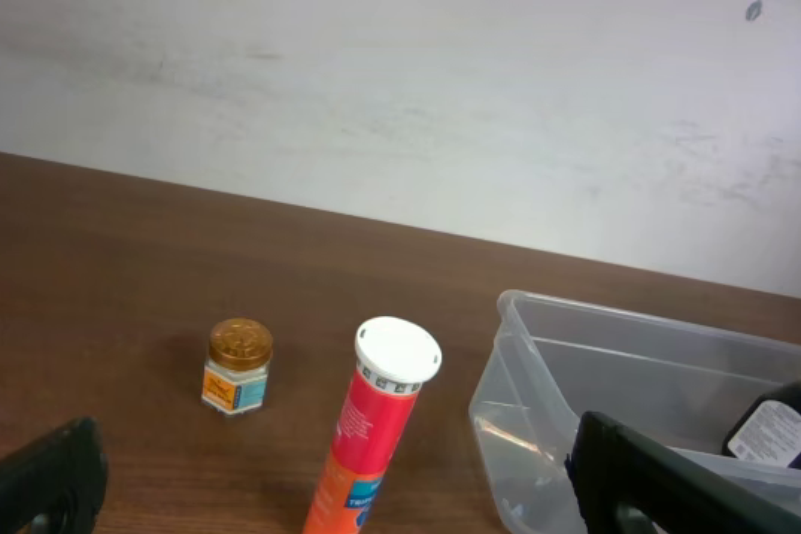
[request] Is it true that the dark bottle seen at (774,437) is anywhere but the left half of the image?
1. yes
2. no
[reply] 1. yes
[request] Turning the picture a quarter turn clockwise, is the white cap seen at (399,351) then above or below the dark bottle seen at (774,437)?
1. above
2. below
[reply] 1. above
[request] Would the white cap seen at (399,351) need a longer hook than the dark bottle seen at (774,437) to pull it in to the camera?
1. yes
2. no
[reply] 2. no
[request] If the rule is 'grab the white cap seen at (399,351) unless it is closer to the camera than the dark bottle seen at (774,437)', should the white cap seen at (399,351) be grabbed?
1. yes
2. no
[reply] 2. no
